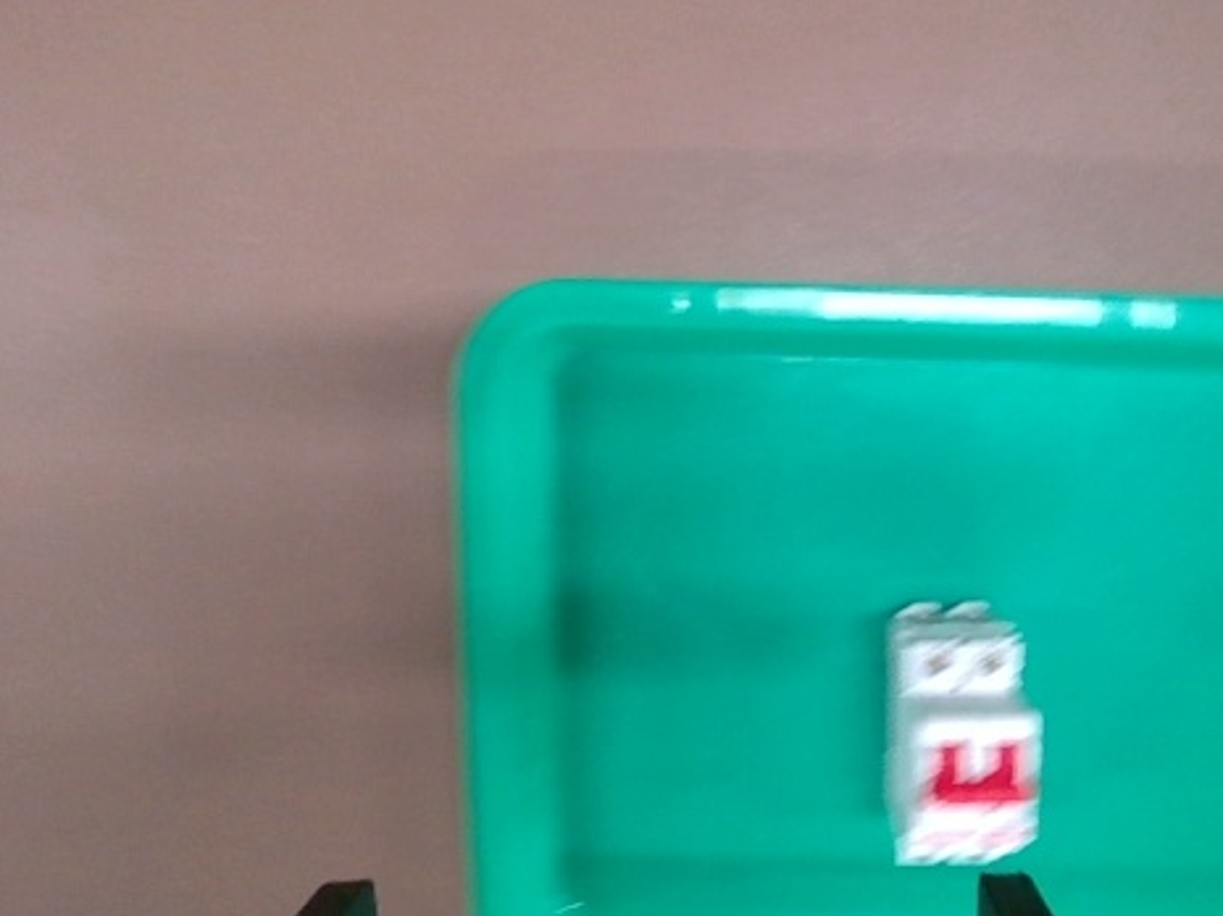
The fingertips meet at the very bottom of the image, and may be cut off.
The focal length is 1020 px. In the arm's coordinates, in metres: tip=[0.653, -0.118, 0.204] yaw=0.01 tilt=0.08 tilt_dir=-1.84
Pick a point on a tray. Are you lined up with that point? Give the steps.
Tray: pixel (685, 546)
Where the gripper would land: (722, 580)
Offset right in the image ≈ -0.013 m
Offset up in the image ≈ 0.013 m
Image right, in the arm's axes = (cos(yaw), sin(yaw)) = (cos(0.01), sin(0.01)) = (1.000, 0.010)
Image up, in the arm's axes = (-sin(yaw), cos(yaw)) = (-0.010, 1.000)
Move = offset right · image right + offset up · image up = -0.013 · (1.000, 0.010) + 0.013 · (-0.010, 1.000) = (-0.013, 0.013) m
Goal = tip + move = (0.653, -0.118) + (-0.013, 0.013) = (0.640, -0.105) m
Length of the move = √((-0.013)² + 0.013²) = 0.018 m
Lined up (within 0.02 m)? 0.018 < 0.02, so yes
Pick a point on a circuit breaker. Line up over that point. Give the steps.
Circuit breaker: pixel (963, 738)
Where the gripper would land: (722, 580)
Offset right in the image ≈ 0.076 m
Offset up in the image ≈ -0.034 m
Image right, in the arm's axes = (cos(yaw), sin(yaw)) = (cos(0.01), sin(0.01)) = (1.000, 0.010)
Image up, in the arm's axes = (-sin(yaw), cos(yaw)) = (-0.010, 1.000)
Move = offset right · image right + offset up · image up = 0.076 · (1.000, 0.010) + (-0.034) · (-0.010, 1.000) = (0.076, -0.033) m
Goal = tip + move = (0.653, -0.118) + (0.076, -0.033) = (0.729, -0.151) m
Length of the move = √(0.076² + (-0.033)²) = 0.083 m
Already lined up (within 0.02 m)? 0.083 ≥ 0.02, so no
